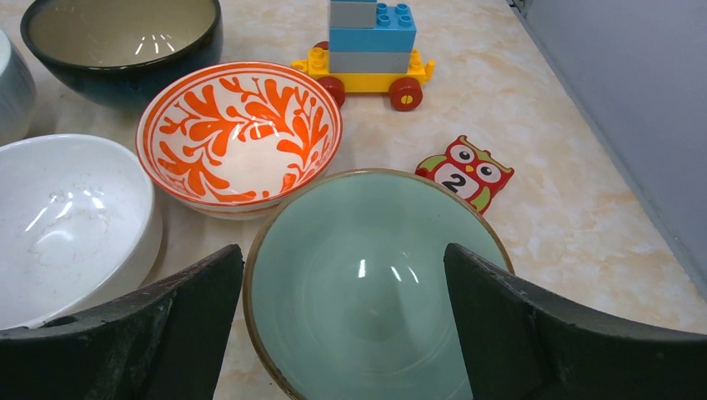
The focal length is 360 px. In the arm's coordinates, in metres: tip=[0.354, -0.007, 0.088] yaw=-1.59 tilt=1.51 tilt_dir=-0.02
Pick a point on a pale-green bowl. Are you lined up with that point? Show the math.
Pale-green bowl: at (352, 329)
Spot straight below the gripper: (340, 302)
Error right in the image ≈ 0.006 m
Error up in the image ≈ -0.012 m
Image right, in the arm's axes = (cos(yaw), sin(yaw)) = (cos(-1.59), sin(-1.59)) = (-0.019, -1.000)
Image up, in the arm's axes = (-sin(yaw), cos(yaw)) = (1.000, -0.019)
Move = error right · image right + error up · image up = 0.006 · (-0.019, -1.000) + (-0.012) · (1.000, -0.019) = (-0.012, -0.006) m
Goal = tip + move = (0.354, -0.007) + (-0.012, -0.006) = (0.342, -0.013) m
Length of the move = √((-0.012)² + (-0.006)²) = 0.013 m
Lined up (within 0.02 m)? 0.013 < 0.02, so yes
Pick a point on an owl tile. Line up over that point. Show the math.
Owl tile: at (464, 170)
Spot straight below the gripper: (340, 302)
Error right in the image ≈ 0.085 m
Error up in the image ≈ 0.097 m
Image right, in the arm's axes = (cos(yaw), sin(yaw)) = (cos(-1.59), sin(-1.59)) = (-0.019, -1.000)
Image up, in the arm's axes = (-sin(yaw), cos(yaw)) = (1.000, -0.019)
Move = error right · image right + error up · image up = 0.085 · (-0.019, -1.000) + 0.097 · (1.000, -0.019) = (0.095, -0.087) m
Goal = tip + move = (0.354, -0.007) + (0.095, -0.087) = (0.449, -0.094) m
Length of the move = √(0.095² + (-0.087)²) = 0.129 m
Lined up before moving (within 0.02 m)? 0.129 ≥ 0.02, so no
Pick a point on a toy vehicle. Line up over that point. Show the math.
Toy vehicle: at (367, 62)
Spot straight below the gripper: (340, 302)
Error right in the image ≈ 0.016 m
Error up in the image ≈ 0.183 m
Image right, in the arm's axes = (cos(yaw), sin(yaw)) = (cos(-1.59), sin(-1.59)) = (-0.019, -1.000)
Image up, in the arm's axes = (-sin(yaw), cos(yaw)) = (1.000, -0.019)
Move = error right · image right + error up · image up = 0.016 · (-0.019, -1.000) + 0.183 · (1.000, -0.019) = (0.183, -0.019) m
Goal = tip + move = (0.354, -0.007) + (0.183, -0.019) = (0.537, -0.026) m
Length of the move = √(0.183² + (-0.019)²) = 0.184 m
Lined up before moving (within 0.02 m)? 0.184 ≥ 0.02, so no
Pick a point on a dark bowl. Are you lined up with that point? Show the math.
Dark bowl: at (116, 47)
Spot straight below the gripper: (340, 302)
Error right in the image ≈ -0.179 m
Error up in the image ≈ 0.189 m
Image right, in the arm's axes = (cos(yaw), sin(yaw)) = (cos(-1.59), sin(-1.59)) = (-0.019, -1.000)
Image up, in the arm's axes = (-sin(yaw), cos(yaw)) = (1.000, -0.019)
Move = error right · image right + error up · image up = -0.179 · (-0.019, -1.000) + 0.189 · (1.000, -0.019) = (0.192, 0.175) m
Goal = tip + move = (0.354, -0.007) + (0.192, 0.175) = (0.546, 0.168) m
Length of the move = √(0.192² + 0.175²) = 0.260 m
Lined up (within 0.02 m)? 0.260 ≥ 0.02, so no
